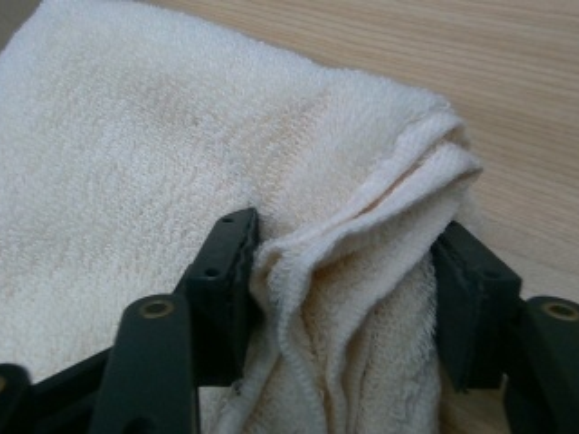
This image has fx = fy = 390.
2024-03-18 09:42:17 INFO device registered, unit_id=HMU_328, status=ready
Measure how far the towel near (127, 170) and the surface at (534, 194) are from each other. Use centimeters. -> 10.6
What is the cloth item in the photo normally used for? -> Drying or wiping things
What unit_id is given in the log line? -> HMU_328
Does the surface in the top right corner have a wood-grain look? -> Yes, it does
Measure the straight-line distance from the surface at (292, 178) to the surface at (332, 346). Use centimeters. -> 3.6
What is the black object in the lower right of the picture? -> It is one of the gripper's fingers.
